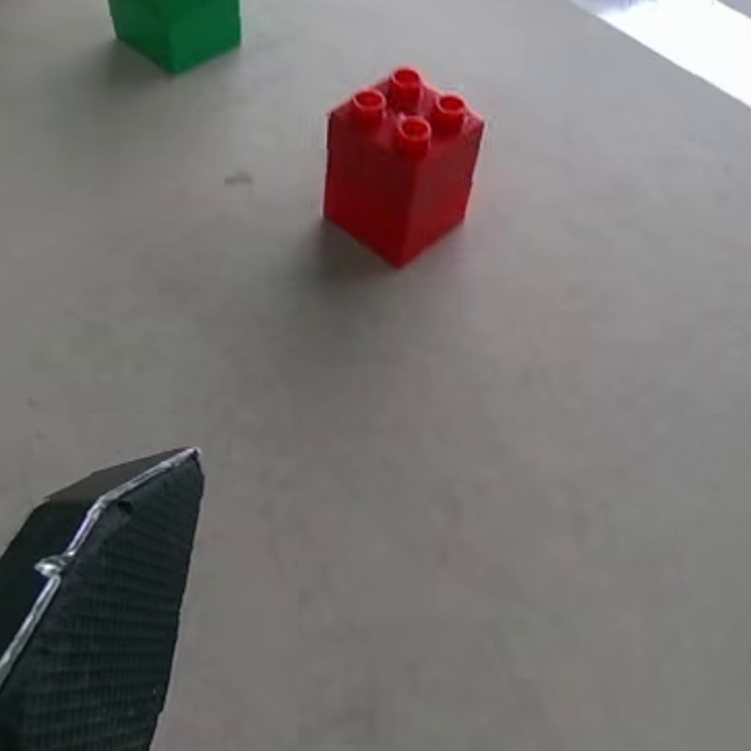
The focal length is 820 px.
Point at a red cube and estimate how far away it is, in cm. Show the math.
Location: (404, 141)
Edges: (350, 232), (448, 93)
Apparent size = √((448 − 350)² + (232 − 93)²) = 170 px
True size ≈ 4.4 cm
Distance = focal length × true size ÷ apparent size = 820 × 4.4 ÷ 170 = 21.2 cm
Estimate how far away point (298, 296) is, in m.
0.21
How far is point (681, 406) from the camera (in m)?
0.20
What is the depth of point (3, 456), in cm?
17.4
